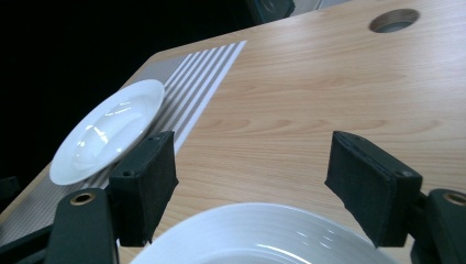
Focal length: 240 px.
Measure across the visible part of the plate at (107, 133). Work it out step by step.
Real span ≈ 20.4 cm
Opposite edges: (52, 181), (162, 84)
Apparent span = √((162 - 52)² + (181 - 84)²) = 147 px
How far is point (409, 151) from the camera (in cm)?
17.3
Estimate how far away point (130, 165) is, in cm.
7.5
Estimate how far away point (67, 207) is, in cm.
6.3
